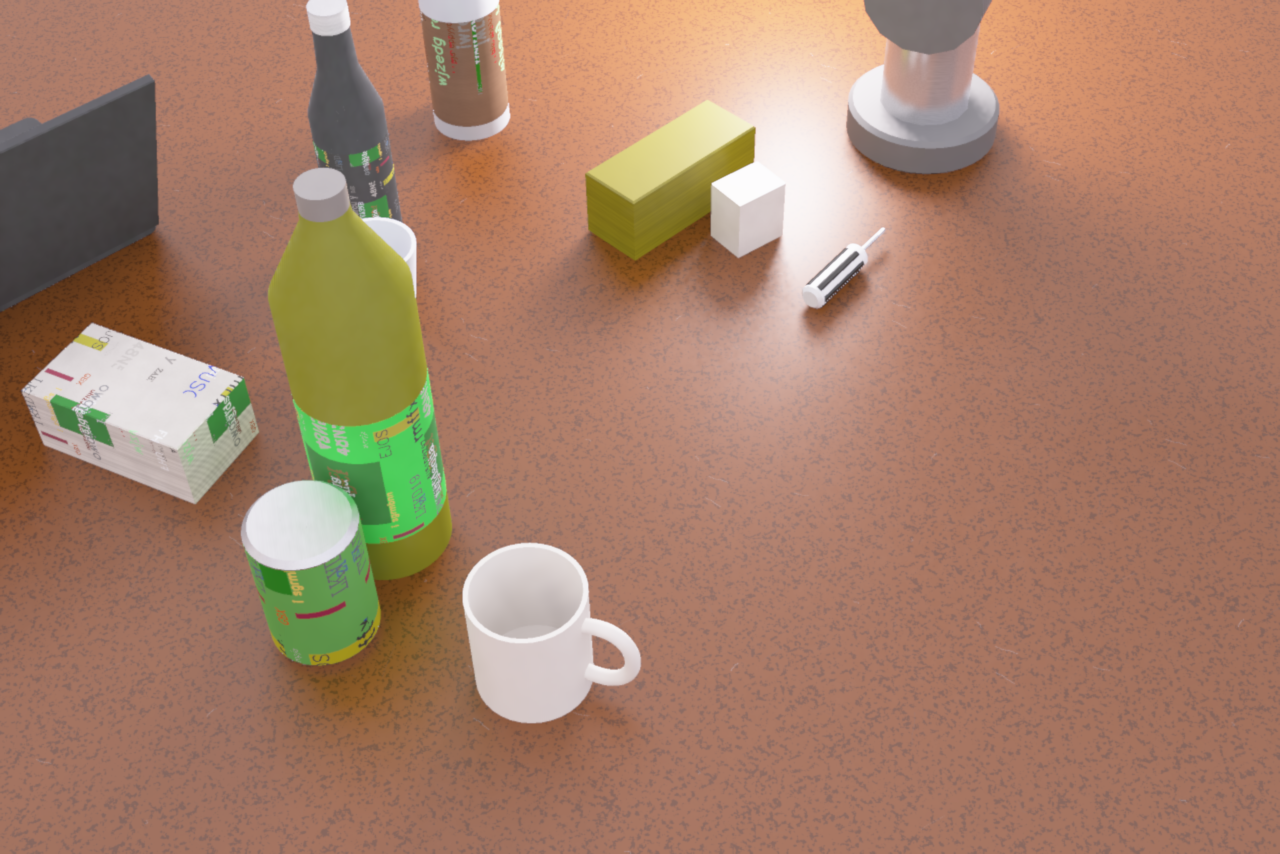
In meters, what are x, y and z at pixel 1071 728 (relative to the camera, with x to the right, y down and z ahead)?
(0.275, 0.192, 1.022)

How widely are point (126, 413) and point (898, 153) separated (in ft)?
2.255

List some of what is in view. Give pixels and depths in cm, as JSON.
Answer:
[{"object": "block", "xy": [666, 178], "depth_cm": 131.9}, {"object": "screwdriver", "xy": [836, 273], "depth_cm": 129.6}]

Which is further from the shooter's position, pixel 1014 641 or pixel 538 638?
pixel 1014 641

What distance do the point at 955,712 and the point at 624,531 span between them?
264 millimetres

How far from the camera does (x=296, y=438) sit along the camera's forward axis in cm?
121.1

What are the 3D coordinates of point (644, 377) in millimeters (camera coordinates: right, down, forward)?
(4, -39, 1249)

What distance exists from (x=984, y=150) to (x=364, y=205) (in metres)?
0.548

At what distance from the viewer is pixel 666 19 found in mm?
1598

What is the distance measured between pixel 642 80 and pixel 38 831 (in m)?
0.876

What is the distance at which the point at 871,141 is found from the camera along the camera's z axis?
141.6 cm

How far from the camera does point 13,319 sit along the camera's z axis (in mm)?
1309

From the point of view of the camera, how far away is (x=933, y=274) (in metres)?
1.326

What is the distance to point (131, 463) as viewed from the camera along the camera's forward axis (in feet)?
3.830

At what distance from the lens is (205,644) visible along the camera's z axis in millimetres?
1080

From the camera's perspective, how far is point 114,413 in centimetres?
114.9

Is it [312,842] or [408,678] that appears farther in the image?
[408,678]

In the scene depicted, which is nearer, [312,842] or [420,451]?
[312,842]
